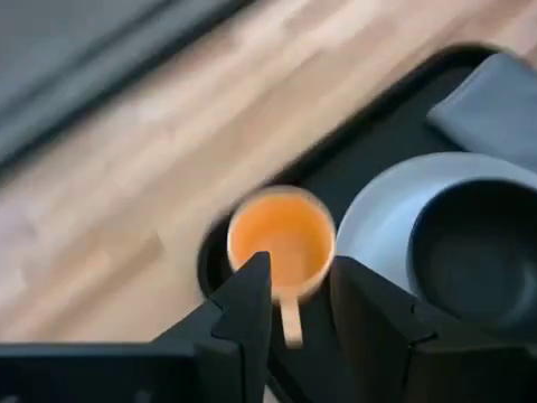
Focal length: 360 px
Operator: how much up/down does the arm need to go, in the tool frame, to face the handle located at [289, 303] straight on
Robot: down 4.5 inches
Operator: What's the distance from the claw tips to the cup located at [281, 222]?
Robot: about 9.1 inches
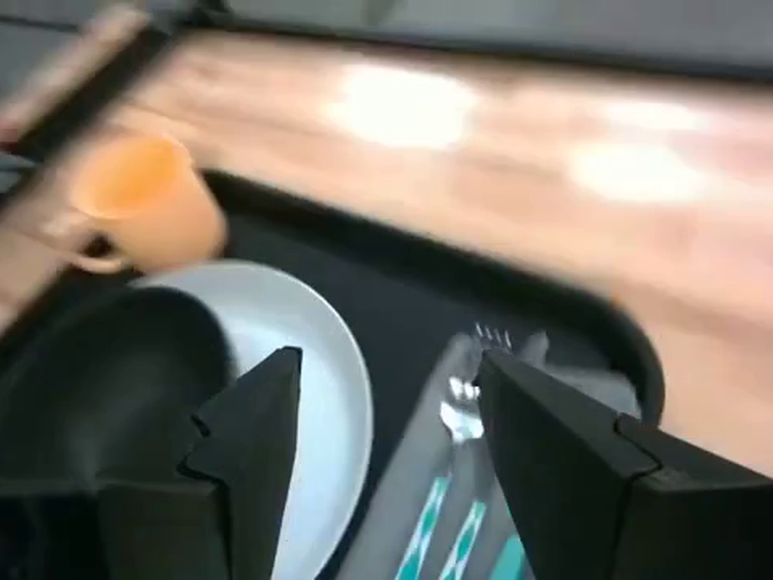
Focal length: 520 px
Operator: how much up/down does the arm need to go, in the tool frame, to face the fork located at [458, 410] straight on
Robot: down 4.8 inches
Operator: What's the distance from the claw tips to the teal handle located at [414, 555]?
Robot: about 8.1 inches
